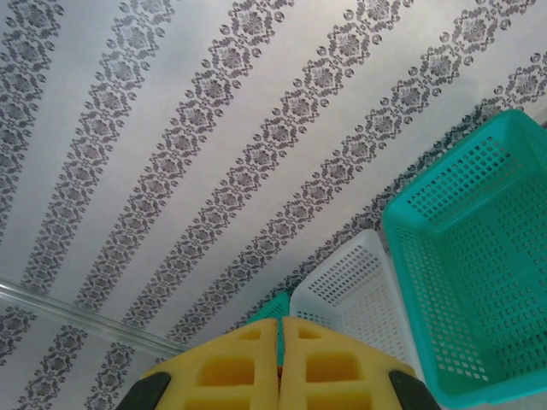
Input: Please estimate how far the spot at pixel (425,302) lies from the spot at pixel (469,299).
A) 8.5 cm
B) 15.3 cm
C) 4.7 cm
Output: A) 8.5 cm
Input: Please estimate how far the spot at pixel (455,43) lies from the spot at pixel (402,215).
A) 28.6 cm
B) 57.9 cm
Output: A) 28.6 cm
Input: Please estimate how far the spot at pixel (386,194) lies from the spot at pixel (341,18).
A) 49.6 cm
B) 110.9 cm
C) 33.1 cm
D) 74.1 cm
Output: C) 33.1 cm
Input: What distance is the spot at pixel (402,215) from the camera at?
A) 40.9 cm
B) 61.4 cm
C) 92.4 cm
D) 27.2 cm
Output: B) 61.4 cm
Input: Tell me the distance from the viewpoint to the spot at pixel (425,302).
A) 123.1 cm
B) 197.6 cm
C) 76.7 cm
D) 47.8 cm
Output: D) 47.8 cm
Input: Who's closer to the camera, the spot at pixel (386,194) or the spot at pixel (341,18)?
A) the spot at pixel (341,18)
B) the spot at pixel (386,194)
Output: A) the spot at pixel (341,18)
Input: Determine whether the spot at pixel (469,299) is positioned at a distance of less than 100 cm from the camera.
A) No
B) Yes
Output: B) Yes
Input: What's the depth of the spot at pixel (455,43) in this frame?
A) 27.1 cm
B) 49.2 cm
Output: B) 49.2 cm
